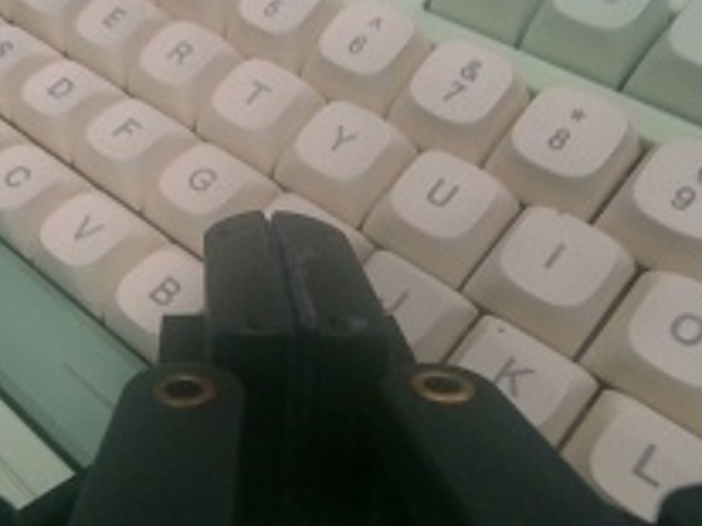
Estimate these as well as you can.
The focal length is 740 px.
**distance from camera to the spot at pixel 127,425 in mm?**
around 63 millimetres

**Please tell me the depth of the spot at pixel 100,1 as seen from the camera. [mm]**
around 144 millimetres

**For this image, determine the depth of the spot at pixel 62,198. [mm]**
around 119 millimetres

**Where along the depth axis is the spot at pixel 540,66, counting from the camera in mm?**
around 135 millimetres

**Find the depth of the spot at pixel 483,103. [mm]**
around 123 millimetres

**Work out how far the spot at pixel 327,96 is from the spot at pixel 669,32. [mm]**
around 54 millimetres

